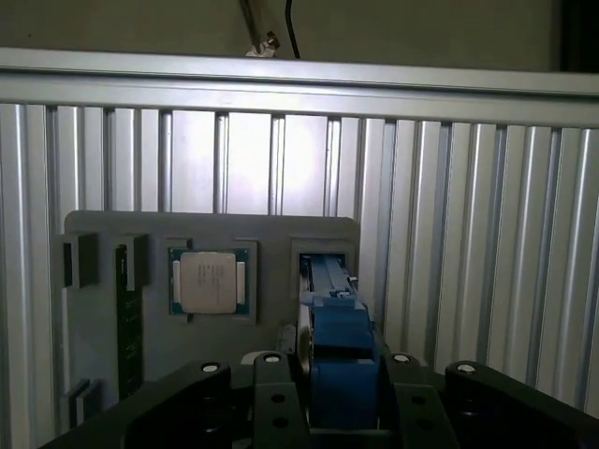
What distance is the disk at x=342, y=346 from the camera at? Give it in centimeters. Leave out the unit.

11.8

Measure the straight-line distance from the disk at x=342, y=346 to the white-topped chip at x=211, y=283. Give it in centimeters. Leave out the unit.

14.7

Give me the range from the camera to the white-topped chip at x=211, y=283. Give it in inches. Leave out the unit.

9.7

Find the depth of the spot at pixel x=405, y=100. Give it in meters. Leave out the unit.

0.257

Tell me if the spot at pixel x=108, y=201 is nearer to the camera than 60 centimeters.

Yep.

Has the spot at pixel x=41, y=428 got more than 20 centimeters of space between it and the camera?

Yep.

